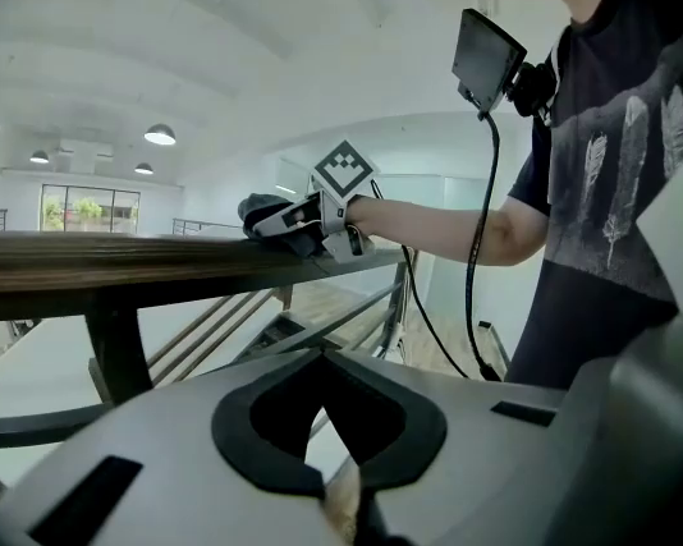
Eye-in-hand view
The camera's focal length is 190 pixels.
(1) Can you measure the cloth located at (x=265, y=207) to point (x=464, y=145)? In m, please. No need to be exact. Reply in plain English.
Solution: ~3.9 m
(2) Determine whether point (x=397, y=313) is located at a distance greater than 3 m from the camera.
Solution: No.
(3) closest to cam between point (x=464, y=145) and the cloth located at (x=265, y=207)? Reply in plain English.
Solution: That's the cloth located at (x=265, y=207).
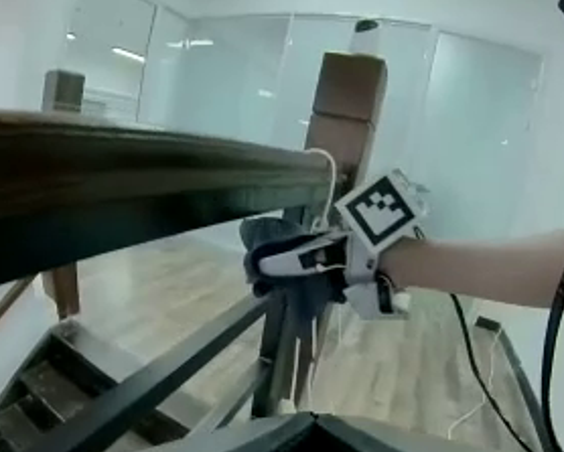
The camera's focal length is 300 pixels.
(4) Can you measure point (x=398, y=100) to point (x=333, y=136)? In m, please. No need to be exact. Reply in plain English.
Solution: ~2.1 m
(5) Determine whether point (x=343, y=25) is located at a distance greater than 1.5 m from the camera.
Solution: Yes.
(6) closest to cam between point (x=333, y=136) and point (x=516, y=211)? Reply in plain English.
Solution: That's point (x=333, y=136).
